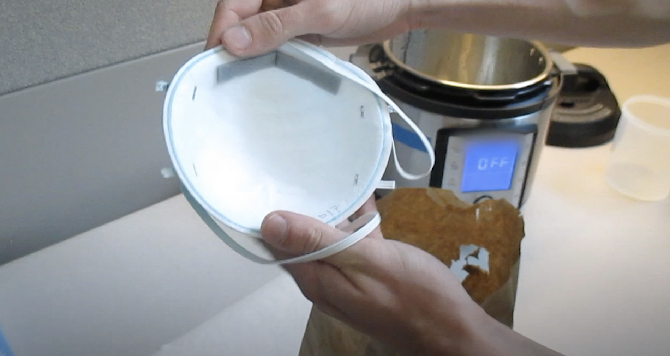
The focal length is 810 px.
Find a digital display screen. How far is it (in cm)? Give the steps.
Position in the image: (489, 165)
Opposite edges: (461, 189), (517, 142)
Size in the image = √((517 − 461)² + (189 − 142)²) = 73 px
Actual size ≈ 9.3 cm
Distance from the camera = focal length × actual size / size in the image = 810 × 9.3 / 73 = 103.2 cm
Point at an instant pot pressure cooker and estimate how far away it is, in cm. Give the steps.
Position in the image: (467, 109)
Opposite edges: (381, 43), (535, 161)
Size in the image = √((535 − 381)² + (161 − 43)²) = 194 px
Actual size ≈ 24.7 cm
Distance from the camera = focal length × actual size / size in the image = 810 × 24.7 / 194 = 103.1 cm
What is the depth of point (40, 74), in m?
0.869
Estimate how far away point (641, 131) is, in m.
1.141
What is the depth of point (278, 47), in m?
0.778
